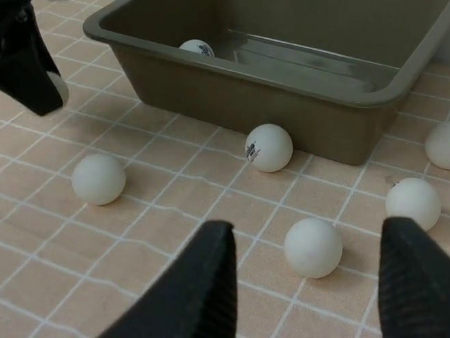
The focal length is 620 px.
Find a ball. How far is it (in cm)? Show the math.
Location: (314, 243)
Edge pixels: (303, 276), (322, 220)
Size in pixels = sqrt((322 - 303)^2 + (276 - 220)^2) = 59 px
Real size ≈ 3.9 cm
Distance from the camera = focal length * real size / size in pixels = 620 * 3.9 / 59 = 41.0 cm
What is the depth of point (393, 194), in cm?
45.6
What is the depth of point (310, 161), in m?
0.538
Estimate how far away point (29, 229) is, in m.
0.479
